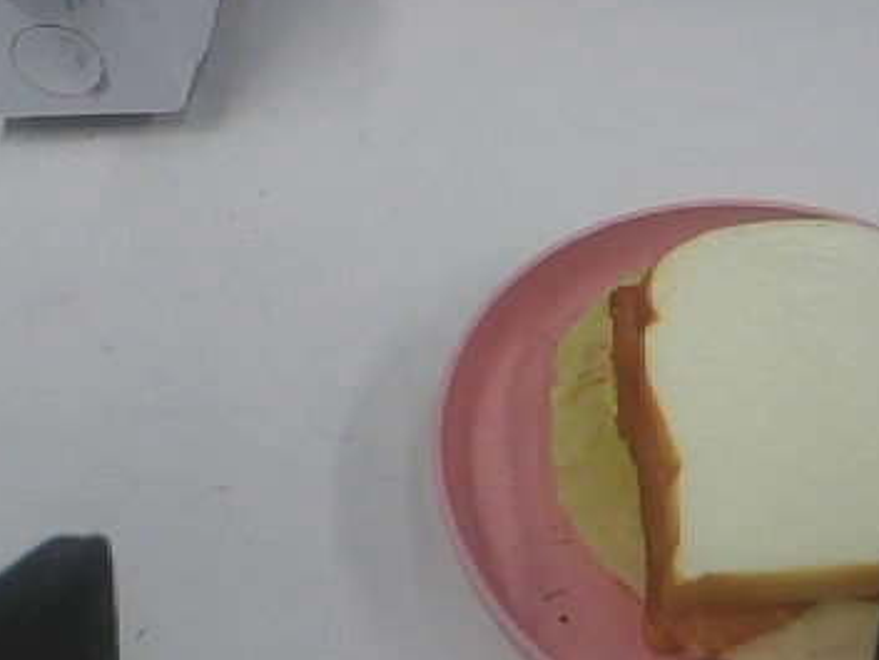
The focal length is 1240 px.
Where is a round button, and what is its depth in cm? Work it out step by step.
Position in the image: (58, 61)
Edge pixels: (13, 61), (103, 61)
Size in pixels = 103 - 13 = 90 px
Actual size ~ 3.6 cm
Distance = focal length * actual size / size in pixels = 1240 * 3.6 / 90 = 49.6 cm
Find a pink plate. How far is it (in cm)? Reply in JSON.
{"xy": [556, 601], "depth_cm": 38.3}
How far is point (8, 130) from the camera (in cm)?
54.9
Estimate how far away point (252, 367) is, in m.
0.455
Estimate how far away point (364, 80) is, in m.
0.565
